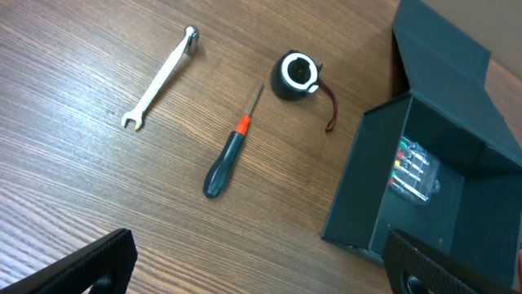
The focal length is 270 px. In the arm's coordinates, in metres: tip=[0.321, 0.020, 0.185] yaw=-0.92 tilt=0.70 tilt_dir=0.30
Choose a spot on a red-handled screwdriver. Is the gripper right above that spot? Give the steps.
Red-handled screwdriver: pixel (220, 172)
Going straight down, the gripper lands at: (207, 213)
Error right in the picture ≈ 0.011 m
Error up in the picture ≈ 0.042 m
Picture right, in the arm's axes = (cos(yaw), sin(yaw)) = (cos(-0.92), sin(-0.92)) = (0.606, -0.796)
Picture up, in the arm's axes = (-sin(yaw), cos(yaw)) = (0.796, 0.606)
Move = error right * picture right + error up * picture up = 0.011 * (0.606, -0.796) + 0.042 * (0.796, 0.606) = (0.040, 0.017) m
New position = tip + move = (0.321, 0.020) + (0.040, 0.017) = (0.361, 0.037) m
Distance to move = sqrt(0.040^2 + 0.017^2) = 0.043 m
Lined up (within 0.02 m)? 0.043 >= 0.02, so no
